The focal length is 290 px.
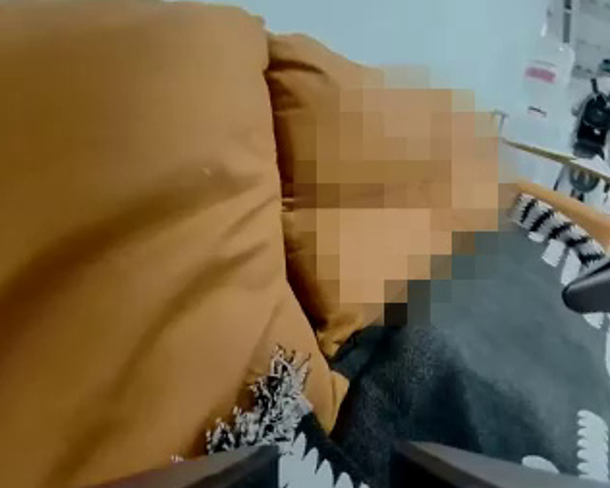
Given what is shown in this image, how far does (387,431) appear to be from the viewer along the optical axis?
0.207m

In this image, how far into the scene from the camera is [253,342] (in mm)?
169

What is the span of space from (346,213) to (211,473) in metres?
0.299

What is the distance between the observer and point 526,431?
0.664 feet

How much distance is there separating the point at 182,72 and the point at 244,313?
14.5cm

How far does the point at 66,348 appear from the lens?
0.100 m

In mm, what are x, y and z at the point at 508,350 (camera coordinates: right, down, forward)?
(270, 132, 315)

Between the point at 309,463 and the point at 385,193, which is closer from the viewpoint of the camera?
the point at 309,463

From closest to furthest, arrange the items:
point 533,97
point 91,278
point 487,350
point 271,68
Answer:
1. point 91,278
2. point 271,68
3. point 487,350
4. point 533,97

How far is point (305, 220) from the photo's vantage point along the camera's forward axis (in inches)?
12.00

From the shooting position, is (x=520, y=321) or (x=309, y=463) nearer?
(x=309, y=463)

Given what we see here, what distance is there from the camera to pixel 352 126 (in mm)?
293

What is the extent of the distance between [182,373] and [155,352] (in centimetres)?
1.8

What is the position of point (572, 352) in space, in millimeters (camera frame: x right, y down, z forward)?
(406, 146, 318)

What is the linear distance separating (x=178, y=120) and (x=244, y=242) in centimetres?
7.9

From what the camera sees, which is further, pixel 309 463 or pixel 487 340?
pixel 487 340

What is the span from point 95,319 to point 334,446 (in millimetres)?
177

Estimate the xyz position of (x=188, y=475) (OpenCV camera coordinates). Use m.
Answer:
(-0.032, 0.058, 0.059)

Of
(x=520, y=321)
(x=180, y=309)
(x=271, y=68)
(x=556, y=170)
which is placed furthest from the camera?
(x=556, y=170)

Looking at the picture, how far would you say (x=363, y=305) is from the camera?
0.306 m

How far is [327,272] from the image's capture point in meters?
0.297

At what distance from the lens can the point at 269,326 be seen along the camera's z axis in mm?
184

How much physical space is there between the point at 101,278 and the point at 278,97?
0.214 metres
